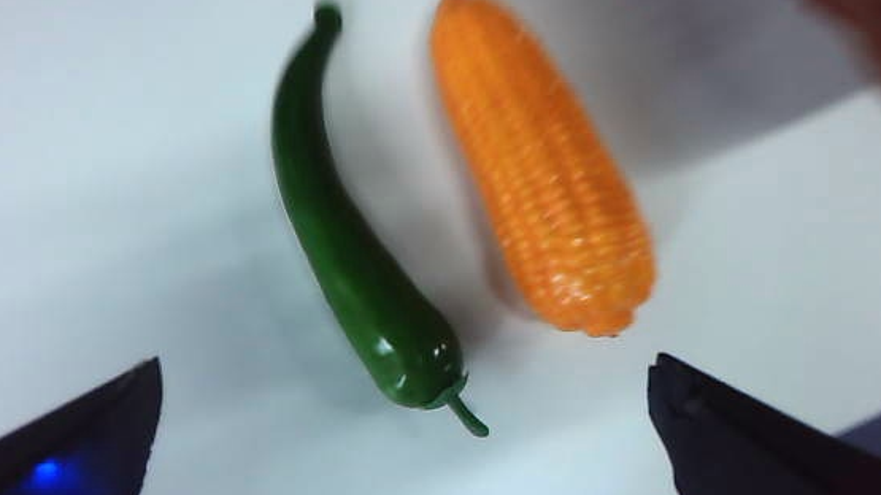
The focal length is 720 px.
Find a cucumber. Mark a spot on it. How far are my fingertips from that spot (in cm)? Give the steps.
Where the fingertips would meet: at (408, 381), depth ≈ 13.3 cm
Cucumber: at (351, 237), depth ≈ 23.9 cm
Ahead = object depth - fingertip depth = 23.9 - 13.3 = 10.6 cm
Right of the fingertips ≈ -1.9 cm
Down from the fingertips ≈ -2.6 cm
Straight-line distance = √(ahead² + right² + down²) = √(10.6² + (-1.9)² + (-2.6)²) = 11.1 cm
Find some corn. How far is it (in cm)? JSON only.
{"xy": [540, 164], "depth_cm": 22.3}
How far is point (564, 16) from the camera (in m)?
0.295
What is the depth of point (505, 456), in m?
0.263
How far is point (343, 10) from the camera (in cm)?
29.8
